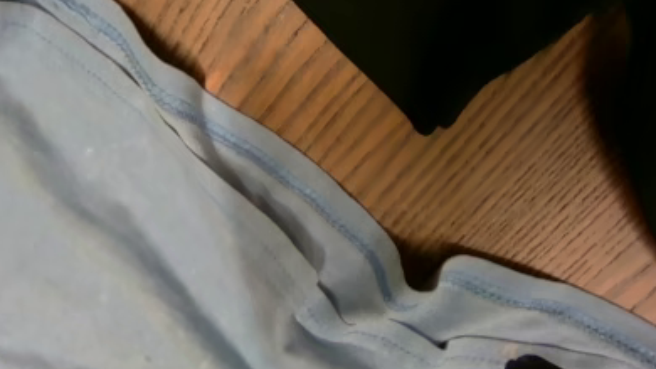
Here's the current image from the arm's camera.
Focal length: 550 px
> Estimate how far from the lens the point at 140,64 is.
~0.195 metres
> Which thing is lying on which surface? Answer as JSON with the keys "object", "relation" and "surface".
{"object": "fabric", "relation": "on", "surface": "wood-grain surface"}
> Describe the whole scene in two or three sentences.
A pale grey-blue piece of fabric with a stitched edge lies rumpled on a brown wood-grain surface. Dark shapes cover part of the view at the top and right.
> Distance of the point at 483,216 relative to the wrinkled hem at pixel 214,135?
~0.105 metres
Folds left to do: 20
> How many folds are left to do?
20 folds
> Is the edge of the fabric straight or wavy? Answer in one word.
Wavy
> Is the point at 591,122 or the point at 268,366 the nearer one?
The point at 591,122
